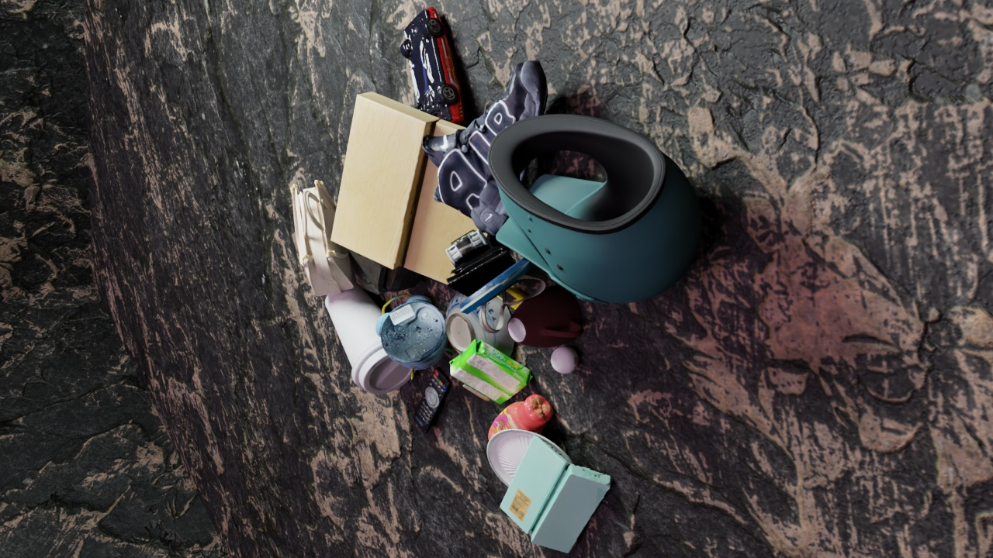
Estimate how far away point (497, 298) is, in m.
0.922
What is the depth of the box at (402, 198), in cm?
109.9
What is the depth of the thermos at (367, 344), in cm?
137.6
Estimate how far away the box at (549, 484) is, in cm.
109.5
